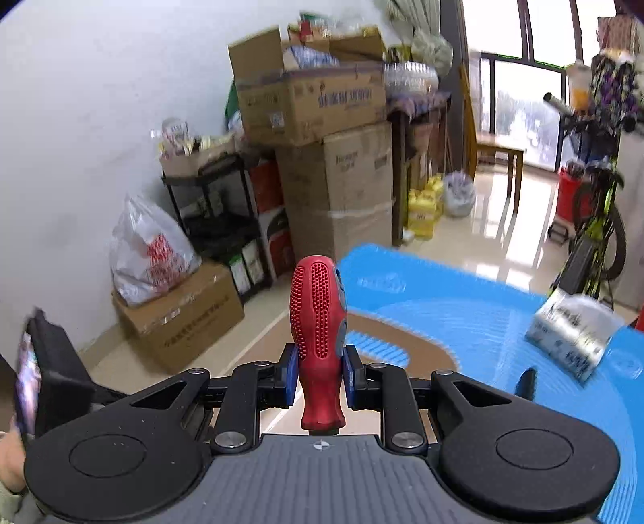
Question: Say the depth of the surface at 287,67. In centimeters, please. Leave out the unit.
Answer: 66.1

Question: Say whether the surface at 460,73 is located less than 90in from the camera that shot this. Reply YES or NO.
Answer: YES

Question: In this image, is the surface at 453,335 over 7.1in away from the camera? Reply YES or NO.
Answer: YES

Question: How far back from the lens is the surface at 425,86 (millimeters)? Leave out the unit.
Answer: 1136

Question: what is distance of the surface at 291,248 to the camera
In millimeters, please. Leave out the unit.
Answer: 1298

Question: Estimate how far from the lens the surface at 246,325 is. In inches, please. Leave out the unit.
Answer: 44.7

